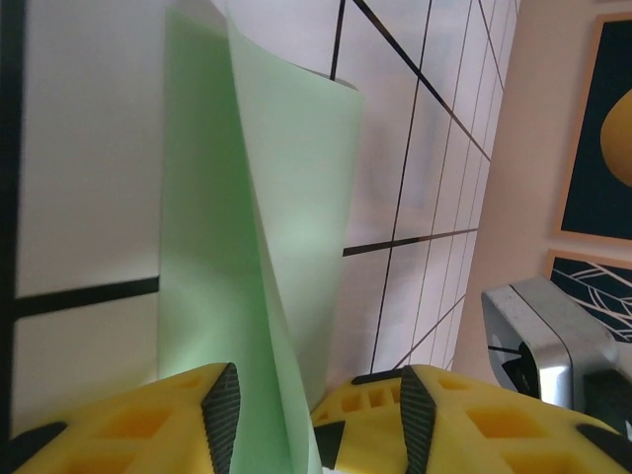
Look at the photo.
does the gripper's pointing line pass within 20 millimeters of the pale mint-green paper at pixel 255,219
No.
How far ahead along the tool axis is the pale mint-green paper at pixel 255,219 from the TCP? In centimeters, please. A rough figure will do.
4
